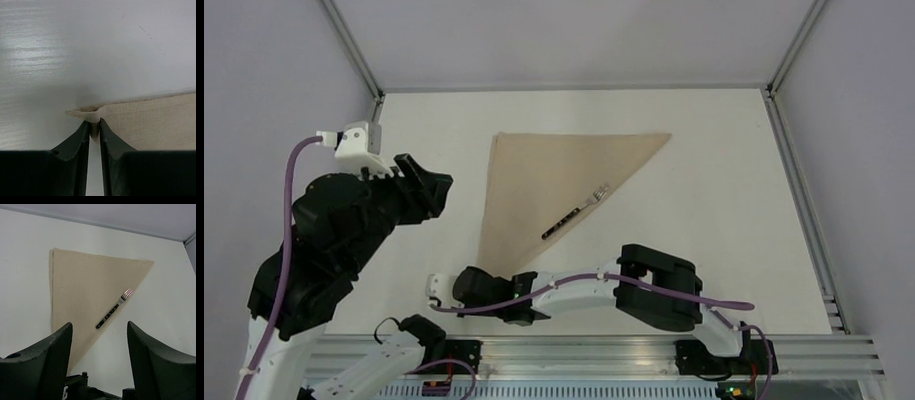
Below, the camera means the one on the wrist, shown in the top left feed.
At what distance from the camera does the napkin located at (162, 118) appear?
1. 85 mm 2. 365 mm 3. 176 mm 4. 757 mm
3
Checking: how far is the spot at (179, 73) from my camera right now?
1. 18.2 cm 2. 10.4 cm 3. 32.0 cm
1
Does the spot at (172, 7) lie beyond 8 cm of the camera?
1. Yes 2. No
1
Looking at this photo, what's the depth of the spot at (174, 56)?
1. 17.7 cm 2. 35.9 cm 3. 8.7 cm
1
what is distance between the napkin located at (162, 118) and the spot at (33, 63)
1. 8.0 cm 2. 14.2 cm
2
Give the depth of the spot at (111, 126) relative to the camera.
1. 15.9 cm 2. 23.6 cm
1
